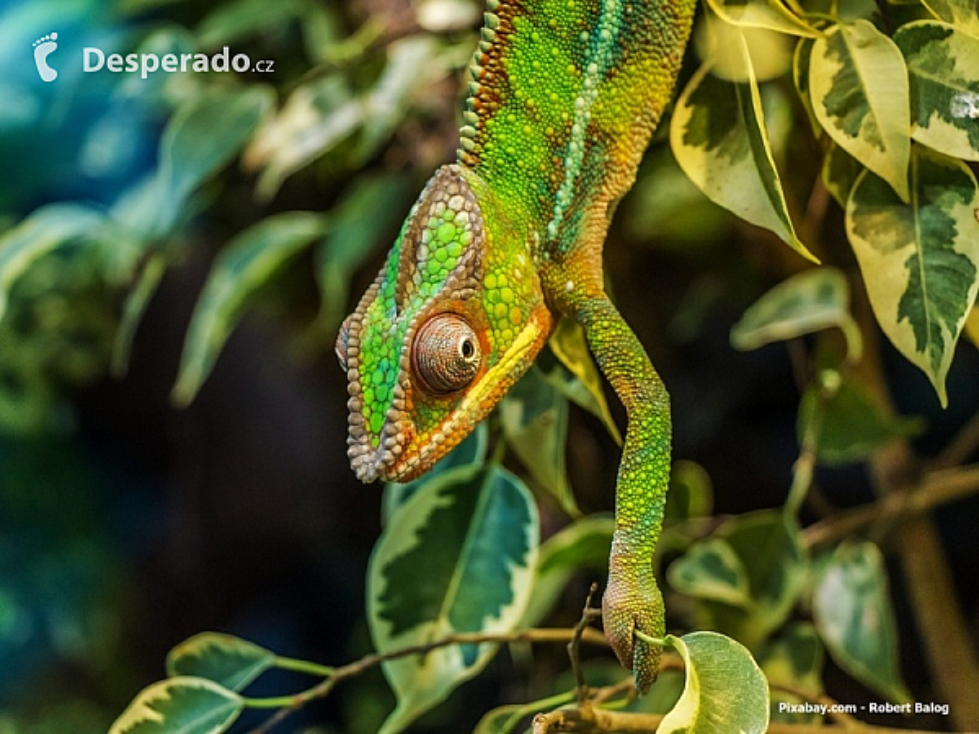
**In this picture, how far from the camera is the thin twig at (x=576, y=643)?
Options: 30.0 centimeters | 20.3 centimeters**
20.3 centimeters

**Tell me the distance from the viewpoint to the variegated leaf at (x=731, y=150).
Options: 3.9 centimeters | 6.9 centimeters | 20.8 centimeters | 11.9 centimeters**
20.8 centimeters

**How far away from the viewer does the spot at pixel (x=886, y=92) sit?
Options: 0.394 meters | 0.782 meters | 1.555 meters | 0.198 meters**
0.198 meters

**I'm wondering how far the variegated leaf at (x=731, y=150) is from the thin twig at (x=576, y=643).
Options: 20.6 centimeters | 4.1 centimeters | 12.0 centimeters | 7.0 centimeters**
7.0 centimeters

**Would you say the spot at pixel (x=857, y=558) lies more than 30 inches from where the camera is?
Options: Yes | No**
No

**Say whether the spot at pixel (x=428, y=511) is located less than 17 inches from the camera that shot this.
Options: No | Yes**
Yes

